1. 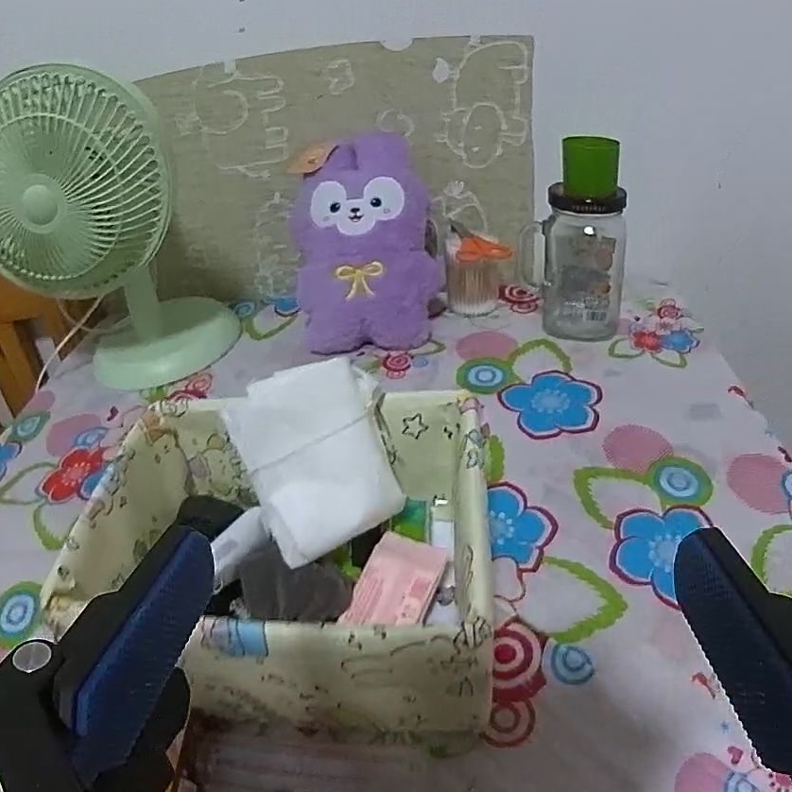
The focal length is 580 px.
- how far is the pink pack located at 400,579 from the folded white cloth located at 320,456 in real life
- 0.076 m
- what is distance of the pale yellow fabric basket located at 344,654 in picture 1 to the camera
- 0.192 m
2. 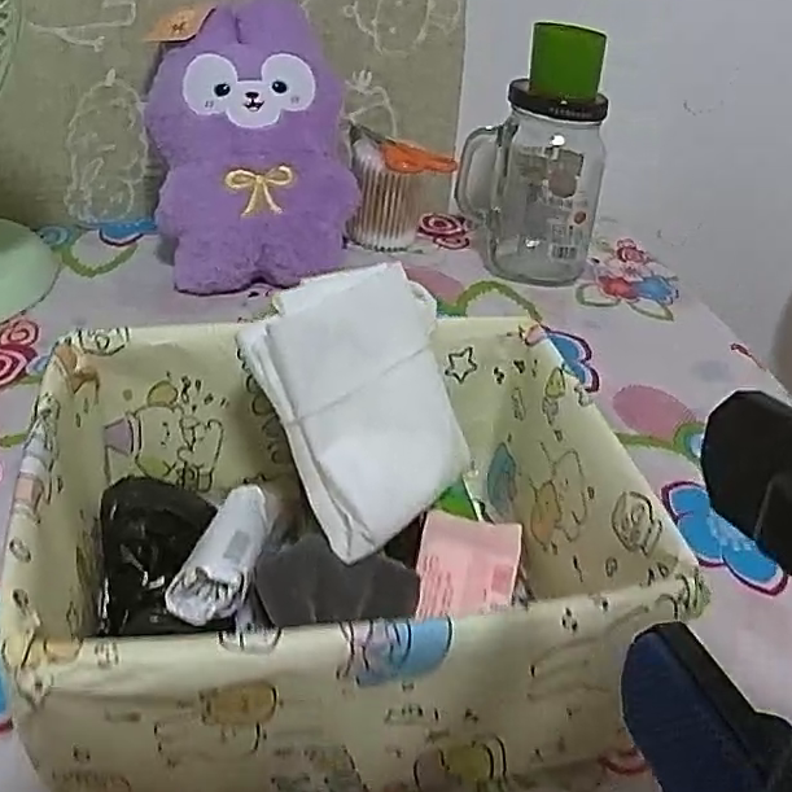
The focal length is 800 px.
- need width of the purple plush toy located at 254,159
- 0.138 m
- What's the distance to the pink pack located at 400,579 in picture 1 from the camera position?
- 0.286 m
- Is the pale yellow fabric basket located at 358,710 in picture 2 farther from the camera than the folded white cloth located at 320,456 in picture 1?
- No
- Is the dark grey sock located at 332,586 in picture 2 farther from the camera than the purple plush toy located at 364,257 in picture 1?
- No
